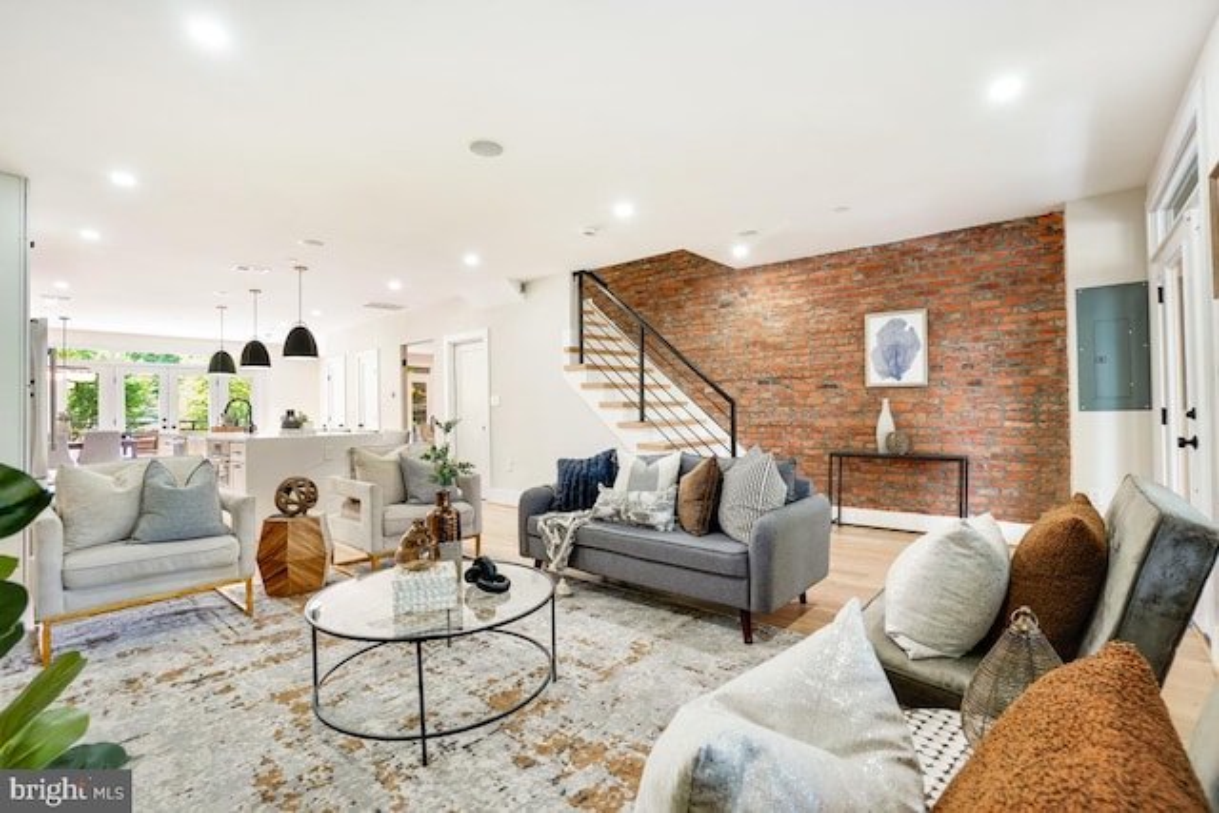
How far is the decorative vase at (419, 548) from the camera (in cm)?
255.5
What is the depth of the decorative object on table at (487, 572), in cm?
259.0
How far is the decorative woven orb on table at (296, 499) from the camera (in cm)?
394.9
